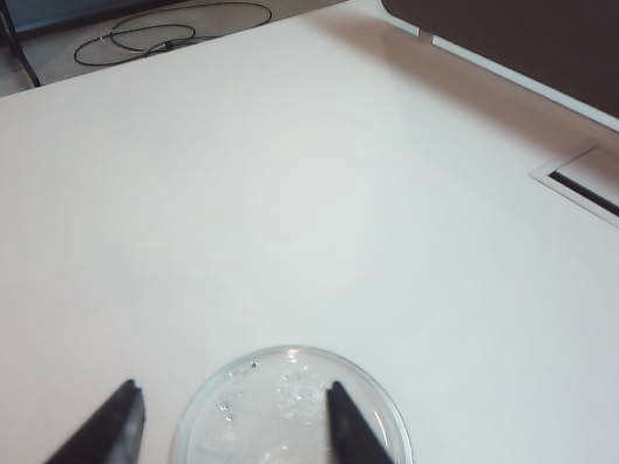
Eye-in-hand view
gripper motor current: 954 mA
Q: how far are the fingertips from the point seen at 293,414? In centimetres, please. -> 13.5
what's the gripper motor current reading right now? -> 954 mA
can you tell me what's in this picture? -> a clear round dish or lid sits on a white table between two blurry dark gripper fingers, with a dark panel at the top right and a loose black cable in the background.
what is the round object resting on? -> a white table
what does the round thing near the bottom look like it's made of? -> clear plastic or glass
